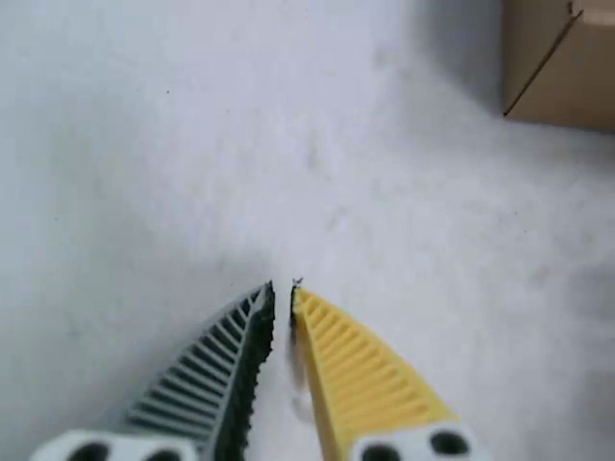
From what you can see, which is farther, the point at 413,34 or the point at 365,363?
the point at 413,34

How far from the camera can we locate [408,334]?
149 millimetres

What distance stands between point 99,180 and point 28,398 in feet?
0.274

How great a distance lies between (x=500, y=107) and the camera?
0.576ft

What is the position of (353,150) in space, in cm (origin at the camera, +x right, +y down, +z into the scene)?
(1.7, -3.3, 17.3)

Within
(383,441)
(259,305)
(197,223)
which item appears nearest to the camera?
(383,441)

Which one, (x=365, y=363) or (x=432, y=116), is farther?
(x=432, y=116)

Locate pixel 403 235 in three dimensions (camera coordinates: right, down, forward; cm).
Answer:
(3.5, 0.1, 16.0)

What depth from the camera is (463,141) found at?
0.171m

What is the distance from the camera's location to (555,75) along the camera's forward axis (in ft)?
0.477

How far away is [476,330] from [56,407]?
0.477ft

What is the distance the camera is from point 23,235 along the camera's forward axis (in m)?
0.170

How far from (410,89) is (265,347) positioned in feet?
0.402

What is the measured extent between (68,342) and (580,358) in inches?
6.91

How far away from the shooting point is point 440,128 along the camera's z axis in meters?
0.174

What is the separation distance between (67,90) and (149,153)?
5.1 cm

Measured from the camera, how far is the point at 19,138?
0.184 metres

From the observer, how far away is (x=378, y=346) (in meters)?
0.108

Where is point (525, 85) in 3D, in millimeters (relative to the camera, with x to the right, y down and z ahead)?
(77, -52, 155)

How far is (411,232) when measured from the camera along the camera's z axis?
0.527 feet

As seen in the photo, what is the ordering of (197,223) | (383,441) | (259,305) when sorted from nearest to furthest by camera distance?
(383,441), (259,305), (197,223)

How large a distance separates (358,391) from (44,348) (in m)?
0.121
